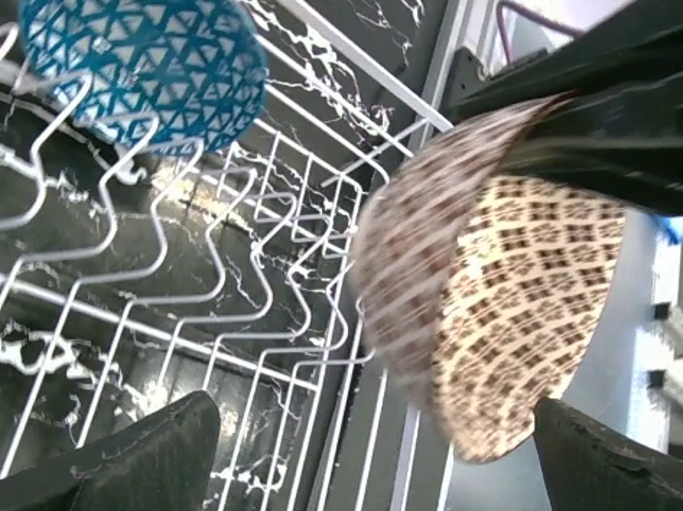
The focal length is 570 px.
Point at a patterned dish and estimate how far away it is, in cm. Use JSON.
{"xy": [172, 51], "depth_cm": 33.0}
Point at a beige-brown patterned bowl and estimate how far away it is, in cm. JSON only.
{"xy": [484, 267], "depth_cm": 21.1}
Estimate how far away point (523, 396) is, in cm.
20.9
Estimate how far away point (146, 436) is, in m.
0.105
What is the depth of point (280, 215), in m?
0.429
